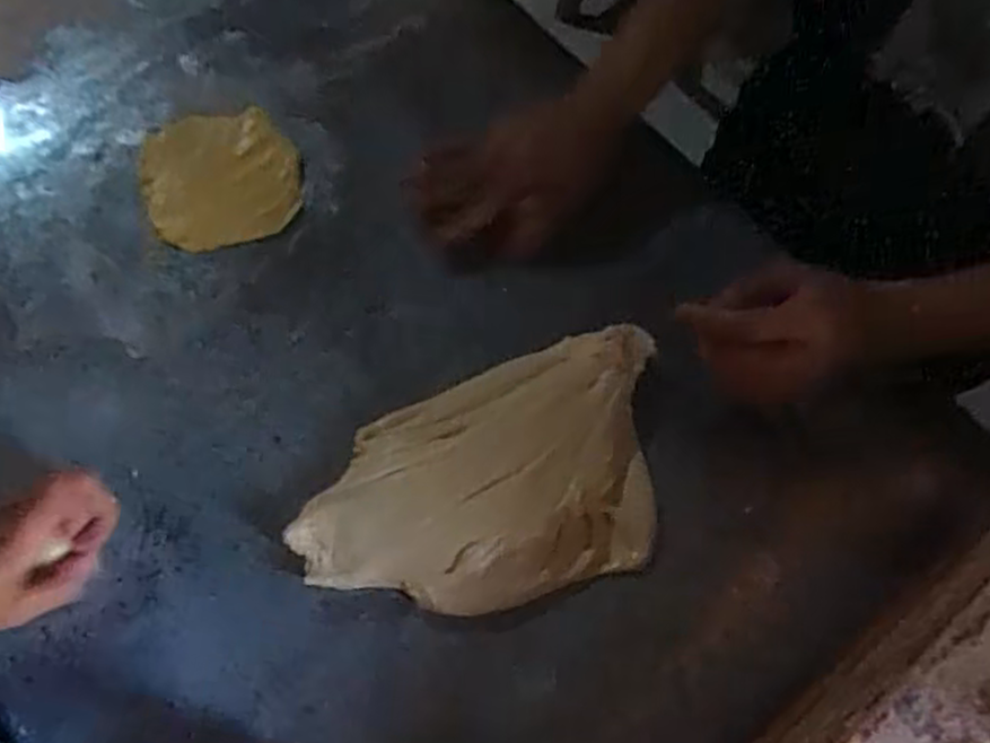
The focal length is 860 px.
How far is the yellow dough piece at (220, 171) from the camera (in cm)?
63.4
